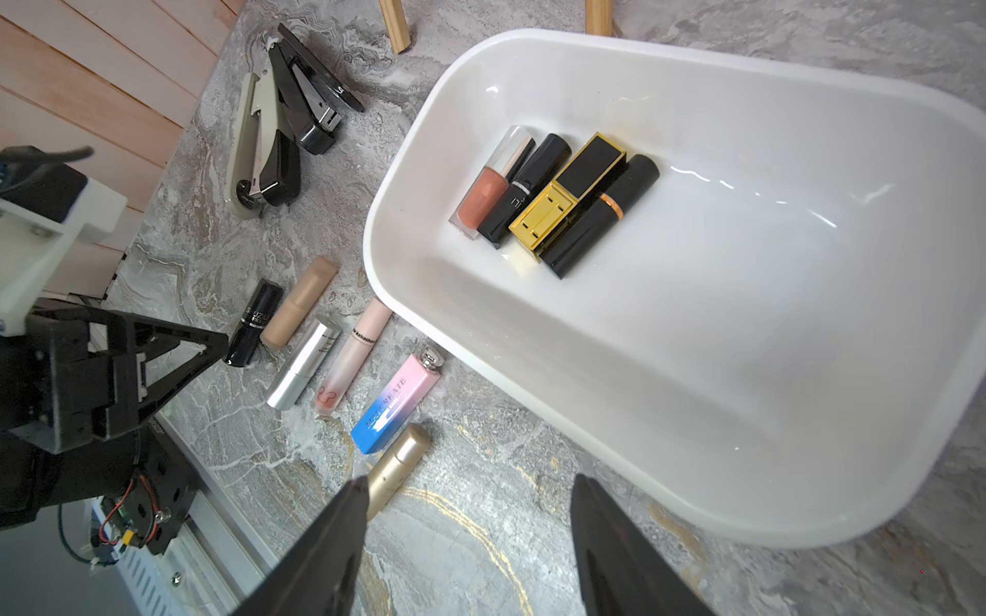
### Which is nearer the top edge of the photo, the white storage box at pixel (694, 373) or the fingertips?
The white storage box at pixel (694, 373) is nearer the top of the photo than the fingertips.

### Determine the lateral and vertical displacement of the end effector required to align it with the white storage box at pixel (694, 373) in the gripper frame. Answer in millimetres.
Aligning the claw with the white storage box at pixel (694, 373) in gripper coordinates takes 115 millimetres to the right and 23 millimetres down.

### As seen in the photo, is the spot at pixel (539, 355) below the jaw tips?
No.

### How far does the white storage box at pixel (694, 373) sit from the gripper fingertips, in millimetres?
The gap from the gripper tips to the white storage box at pixel (694, 373) is around 144 millimetres.

